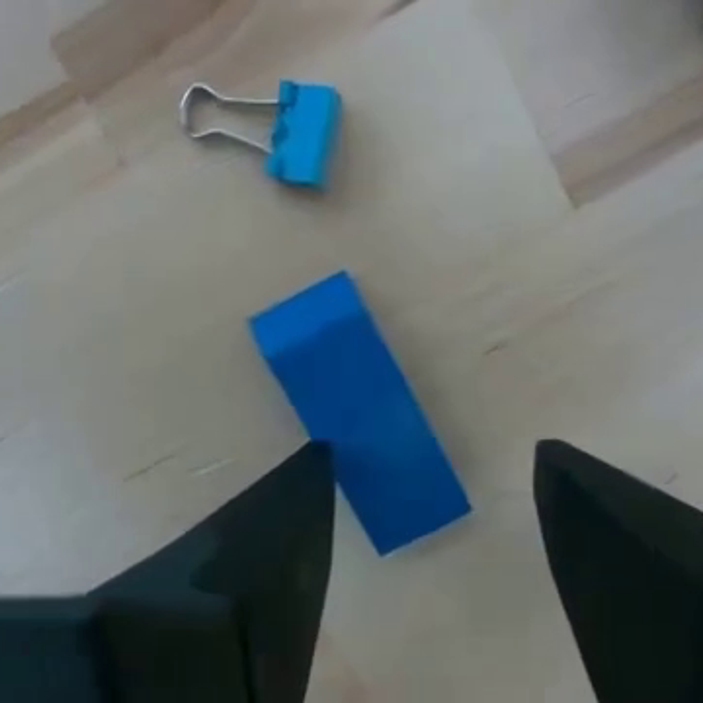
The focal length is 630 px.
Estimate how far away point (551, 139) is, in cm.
10.9
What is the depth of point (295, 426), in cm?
11.7
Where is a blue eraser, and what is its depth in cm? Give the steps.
Position in the image: (358, 409)
Edge pixels: (295, 295), (424, 536)
Apparent span = √((424 − 295)² + (536 − 295)²) = 273 px
Physical span ≈ 4.6 cm
Distance = focal length × physical span ÷ apparent span = 630 × 4.6 ÷ 273 = 10.6 cm
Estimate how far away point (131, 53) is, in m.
0.101
